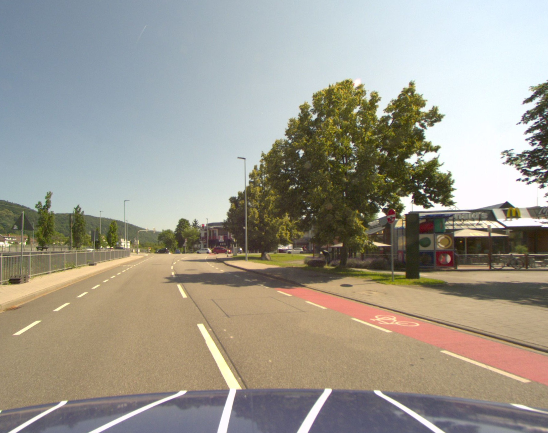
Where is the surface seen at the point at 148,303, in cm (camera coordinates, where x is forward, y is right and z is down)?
(775, -378, 258)

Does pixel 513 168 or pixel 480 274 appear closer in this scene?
pixel 513 168

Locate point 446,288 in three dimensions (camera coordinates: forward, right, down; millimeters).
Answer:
(11468, 6360, 2778)

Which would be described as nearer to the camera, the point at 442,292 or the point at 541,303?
the point at 541,303

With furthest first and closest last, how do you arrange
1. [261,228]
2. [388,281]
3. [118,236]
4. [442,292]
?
[118,236] → [261,228] → [388,281] → [442,292]

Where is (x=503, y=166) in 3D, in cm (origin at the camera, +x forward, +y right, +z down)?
(1428, 982, -204)

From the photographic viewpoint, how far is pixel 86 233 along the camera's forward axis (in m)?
23.9

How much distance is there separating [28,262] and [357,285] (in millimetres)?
14989

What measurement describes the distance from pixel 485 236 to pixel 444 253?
24.1 feet

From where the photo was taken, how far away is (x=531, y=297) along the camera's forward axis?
10.3 meters

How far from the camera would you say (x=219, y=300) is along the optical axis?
8.21 m

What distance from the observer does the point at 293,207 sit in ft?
52.4

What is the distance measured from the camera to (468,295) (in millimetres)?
10244

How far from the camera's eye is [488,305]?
27.3 feet

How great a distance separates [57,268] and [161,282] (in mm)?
8351

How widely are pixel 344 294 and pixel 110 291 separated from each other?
876 centimetres

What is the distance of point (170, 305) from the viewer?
7370mm

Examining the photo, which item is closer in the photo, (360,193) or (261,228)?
(360,193)

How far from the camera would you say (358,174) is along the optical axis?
14.0 meters

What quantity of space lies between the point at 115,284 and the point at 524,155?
18211 mm

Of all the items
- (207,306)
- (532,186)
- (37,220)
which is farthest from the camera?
(37,220)

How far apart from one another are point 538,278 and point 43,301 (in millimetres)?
23562

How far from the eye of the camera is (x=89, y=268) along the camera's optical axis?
1922 centimetres
